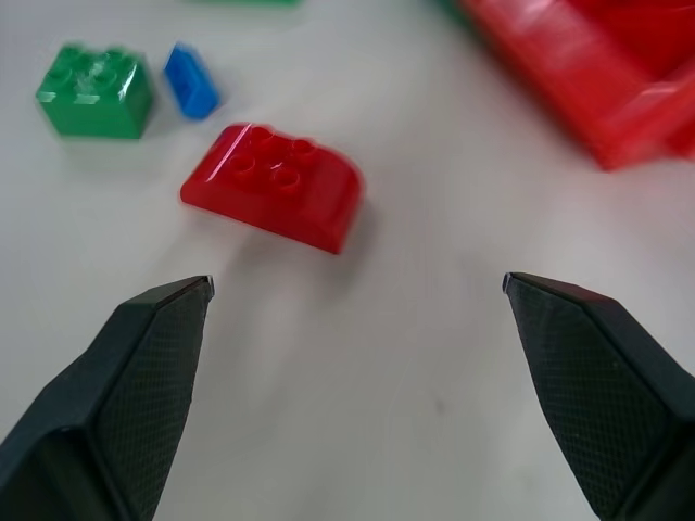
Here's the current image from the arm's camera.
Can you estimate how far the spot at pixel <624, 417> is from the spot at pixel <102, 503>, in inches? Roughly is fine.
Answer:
That's roughly 3 inches.
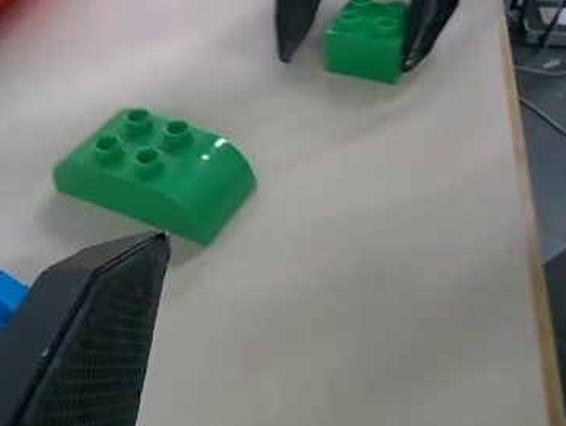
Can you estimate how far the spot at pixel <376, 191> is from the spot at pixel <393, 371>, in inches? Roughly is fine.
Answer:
That's roughly 3 inches.
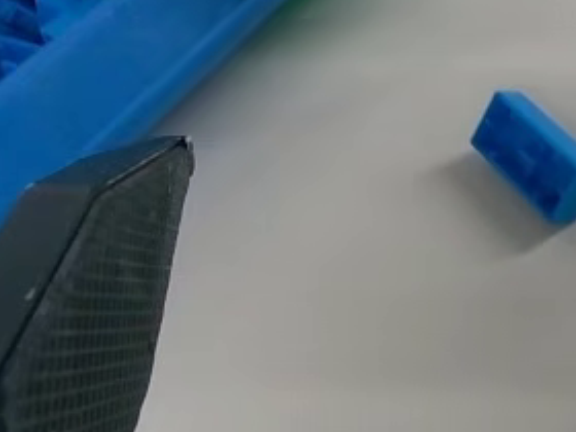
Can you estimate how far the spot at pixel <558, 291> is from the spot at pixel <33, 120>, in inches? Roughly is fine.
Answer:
That's roughly 5 inches.
